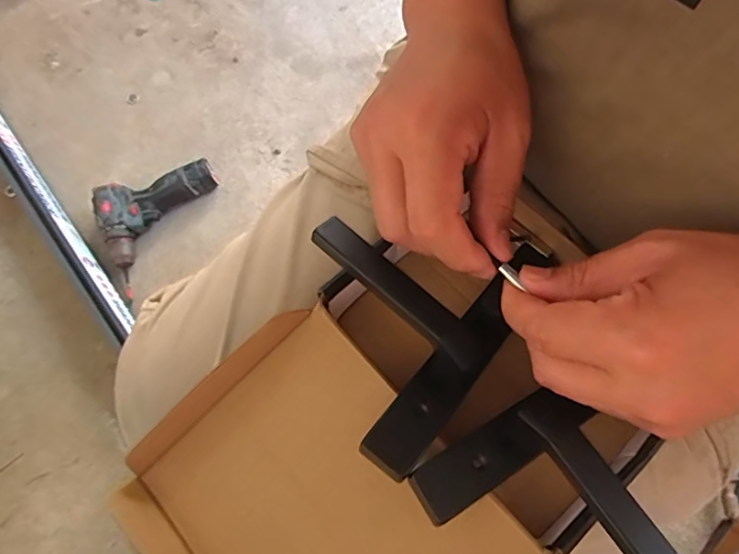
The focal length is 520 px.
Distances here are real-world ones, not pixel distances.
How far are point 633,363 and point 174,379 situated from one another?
26.3 centimetres

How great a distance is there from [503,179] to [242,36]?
963 mm

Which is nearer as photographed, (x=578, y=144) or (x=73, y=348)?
(x=578, y=144)

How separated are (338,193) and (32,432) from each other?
79.6 centimetres

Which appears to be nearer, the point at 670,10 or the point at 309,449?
the point at 670,10

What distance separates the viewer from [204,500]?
0.29 m

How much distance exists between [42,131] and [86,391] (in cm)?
52.3

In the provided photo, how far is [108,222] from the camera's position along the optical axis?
93.0cm

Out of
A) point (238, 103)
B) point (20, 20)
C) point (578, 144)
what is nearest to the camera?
point (578, 144)

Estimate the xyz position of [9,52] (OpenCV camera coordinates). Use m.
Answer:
(-0.718, -0.452, 1.143)

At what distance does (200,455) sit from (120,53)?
105.5 centimetres

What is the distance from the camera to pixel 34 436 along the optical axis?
0.90m

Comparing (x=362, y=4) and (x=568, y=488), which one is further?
(x=362, y=4)

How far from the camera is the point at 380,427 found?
0.913 feet

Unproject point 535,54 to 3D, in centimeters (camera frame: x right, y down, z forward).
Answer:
(9.3, -12.4, 28.4)

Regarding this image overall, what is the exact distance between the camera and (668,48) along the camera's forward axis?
0.23 m

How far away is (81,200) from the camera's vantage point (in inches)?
39.03

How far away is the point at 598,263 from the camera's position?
0.810 feet

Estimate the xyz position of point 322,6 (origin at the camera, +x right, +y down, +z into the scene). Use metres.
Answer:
(-0.089, -0.544, 1.074)

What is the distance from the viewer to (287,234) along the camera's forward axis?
36.1cm

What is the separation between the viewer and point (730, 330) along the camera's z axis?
197 millimetres

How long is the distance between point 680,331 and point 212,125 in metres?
0.97

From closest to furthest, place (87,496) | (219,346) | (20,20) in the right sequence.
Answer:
(219,346) < (87,496) < (20,20)
